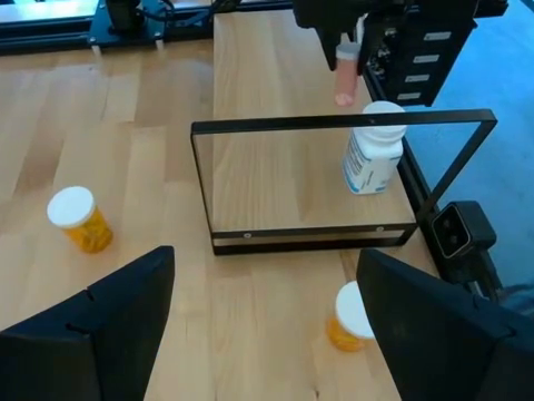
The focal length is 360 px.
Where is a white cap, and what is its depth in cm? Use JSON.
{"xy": [71, 204], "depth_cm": 34.8}
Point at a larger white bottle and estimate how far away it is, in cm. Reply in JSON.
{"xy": [373, 155], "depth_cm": 32.0}
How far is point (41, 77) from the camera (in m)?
0.57
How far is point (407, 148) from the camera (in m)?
0.44
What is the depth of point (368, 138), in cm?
31.4
